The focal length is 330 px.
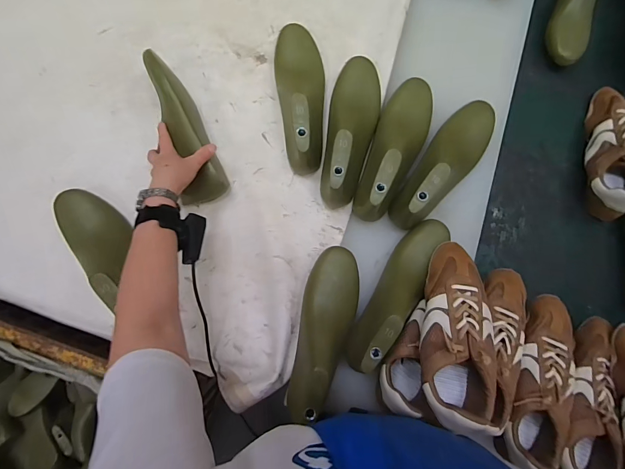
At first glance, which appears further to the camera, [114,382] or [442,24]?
[442,24]

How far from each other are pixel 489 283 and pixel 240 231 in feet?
1.40

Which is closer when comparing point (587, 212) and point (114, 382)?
point (114, 382)

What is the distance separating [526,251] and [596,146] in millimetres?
238

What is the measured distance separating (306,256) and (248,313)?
0.14m

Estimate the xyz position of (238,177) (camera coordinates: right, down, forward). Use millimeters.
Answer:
(-131, -101, 586)

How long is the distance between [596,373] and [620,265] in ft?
0.80

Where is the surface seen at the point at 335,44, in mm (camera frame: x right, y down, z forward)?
(43, -358, 622)

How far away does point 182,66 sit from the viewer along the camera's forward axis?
0.62m

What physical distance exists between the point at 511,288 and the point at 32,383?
1.19m

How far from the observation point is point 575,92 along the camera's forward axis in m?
0.67

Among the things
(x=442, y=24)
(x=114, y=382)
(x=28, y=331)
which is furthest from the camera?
(x=442, y=24)

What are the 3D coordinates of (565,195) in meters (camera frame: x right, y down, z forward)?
(0.499, -0.077, 0.652)

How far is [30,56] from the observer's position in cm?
59.0

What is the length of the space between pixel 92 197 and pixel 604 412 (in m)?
0.86

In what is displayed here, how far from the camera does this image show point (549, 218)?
649 mm

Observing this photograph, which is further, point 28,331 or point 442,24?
point 442,24

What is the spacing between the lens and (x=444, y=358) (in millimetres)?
432

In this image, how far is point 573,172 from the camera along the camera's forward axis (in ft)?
2.13

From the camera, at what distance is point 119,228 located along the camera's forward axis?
21.46 inches

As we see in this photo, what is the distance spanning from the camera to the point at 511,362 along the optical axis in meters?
0.49

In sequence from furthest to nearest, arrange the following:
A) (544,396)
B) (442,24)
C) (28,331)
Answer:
(442,24) → (28,331) → (544,396)

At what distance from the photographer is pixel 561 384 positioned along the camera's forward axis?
0.49 metres
